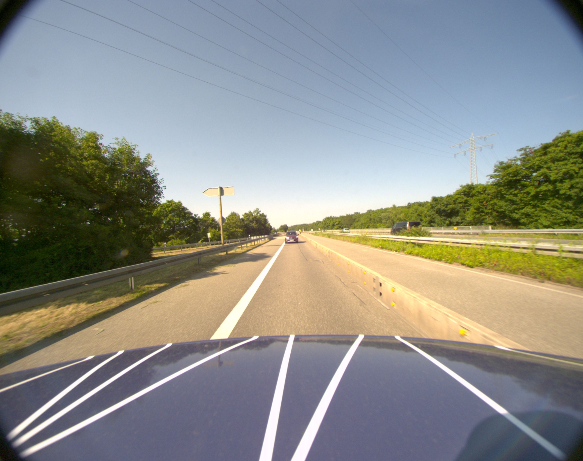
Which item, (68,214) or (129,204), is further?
(129,204)

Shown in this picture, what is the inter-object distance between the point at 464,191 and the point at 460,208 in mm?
2995

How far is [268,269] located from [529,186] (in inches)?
1157

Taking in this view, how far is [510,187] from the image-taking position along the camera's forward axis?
939 inches

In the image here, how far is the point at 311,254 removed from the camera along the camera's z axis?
1410 cm

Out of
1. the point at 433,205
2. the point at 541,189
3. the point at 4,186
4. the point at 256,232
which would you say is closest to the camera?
the point at 4,186

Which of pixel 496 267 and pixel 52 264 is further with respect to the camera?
pixel 52 264

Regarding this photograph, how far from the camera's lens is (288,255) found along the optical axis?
13753 mm

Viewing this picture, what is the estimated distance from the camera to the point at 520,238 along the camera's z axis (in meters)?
18.5

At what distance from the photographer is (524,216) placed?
21969 mm

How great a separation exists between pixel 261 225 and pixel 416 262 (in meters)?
54.4

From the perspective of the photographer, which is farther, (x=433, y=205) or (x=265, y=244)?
(x=433, y=205)

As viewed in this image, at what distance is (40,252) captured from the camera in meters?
8.72

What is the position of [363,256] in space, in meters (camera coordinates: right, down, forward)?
(4.21, 1.37, 12.13)

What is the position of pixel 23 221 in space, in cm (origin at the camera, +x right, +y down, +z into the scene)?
(-990, -41, 753)

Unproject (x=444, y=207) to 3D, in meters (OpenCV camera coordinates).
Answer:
(23.79, -3.94, 32.16)

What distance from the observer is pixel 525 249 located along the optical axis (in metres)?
6.52

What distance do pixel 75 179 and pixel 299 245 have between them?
16.9 metres

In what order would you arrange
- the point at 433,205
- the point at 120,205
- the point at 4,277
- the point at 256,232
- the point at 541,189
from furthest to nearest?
the point at 256,232, the point at 433,205, the point at 541,189, the point at 120,205, the point at 4,277

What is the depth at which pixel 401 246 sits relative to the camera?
13.0m

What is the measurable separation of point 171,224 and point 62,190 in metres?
29.8

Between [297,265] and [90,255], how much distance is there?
9053mm

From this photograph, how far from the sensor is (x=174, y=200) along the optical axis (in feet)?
131
